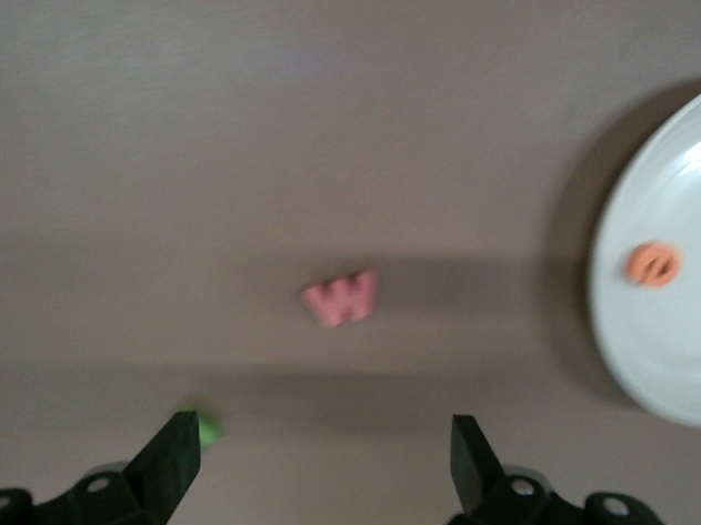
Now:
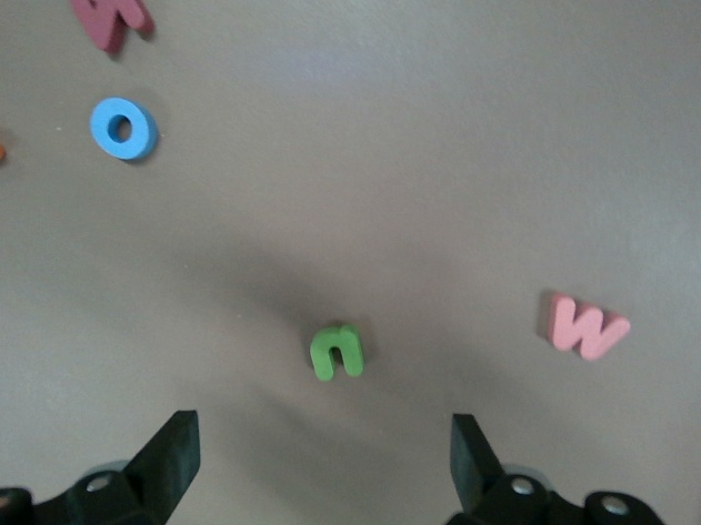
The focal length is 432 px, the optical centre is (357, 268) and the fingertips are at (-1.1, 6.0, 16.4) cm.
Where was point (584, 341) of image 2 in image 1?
[351, 307]
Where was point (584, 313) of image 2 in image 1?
[334, 287]
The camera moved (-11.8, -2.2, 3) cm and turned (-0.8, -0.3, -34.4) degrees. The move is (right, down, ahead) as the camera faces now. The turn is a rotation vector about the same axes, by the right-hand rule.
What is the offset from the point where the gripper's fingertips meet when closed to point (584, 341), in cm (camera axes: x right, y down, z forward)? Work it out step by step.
Same point in image 1: (351, 307)
Lens distortion: small
With the camera's turn undone = (351, 307) rotated by (0.8, 0.3, 34.4) degrees = (334, 292)
Parallax in x = 334 − 584 = -250 px
Pixels from centre = 334 − 357 = -23 px
Depth = (focal length × move right − pixels from centre × move ahead) ÷ parallax = (432 × (-11.8) − (-23) × 3) ÷ (-250) = (-5097.6 − (-69)) ÷ (-250) = -5028.6 ÷ (-250) = 20.1 cm
Right of the camera = (x − centre x) × depth ÷ focal length = (584 − 357) × 20.1 ÷ 432 = 10.6 cm
Down from the camera = (y − centre y) × depth ÷ focal length = (341 − 268) × 20.1 ÷ 432 = 3.4 cm
Offset = (right, down, depth) − fingertips = (10.6, 3.4, 20.1) − (-1.1, 6.0, 16.4) = (11.7, -2.6, 3.7) cm
Between the fingers? no
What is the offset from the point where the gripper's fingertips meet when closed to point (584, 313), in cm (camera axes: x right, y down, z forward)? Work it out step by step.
Same point in image 1: (334, 287)
Lens distortion: small
With the camera's turn undone = (334, 287) rotated by (0.8, 0.3, 34.4) degrees = (331, 266)
Parallax in x = 331 − 584 = -253 px
Pixels from centre = 331 − 357 = -26 px
Depth = (focal length × move right − pixels from centre × move ahead) ÷ parallax = (432 × (-11.8) − (-26) × 3) ÷ (-253) = (-5097.6 − (-78)) ÷ (-253) = -5019.6 ÷ (-253) = 19.8 cm
Right of the camera ≈ 10.6 cm
Down from the camera ≈ 2.1 cm
Offset = (right, down, depth) − fingertips = (10.6, 2.1, 19.8) − (-1.1, 6.0, 16.4) = (11.7, -3.9, 3.4) cm
Between the fingers? no
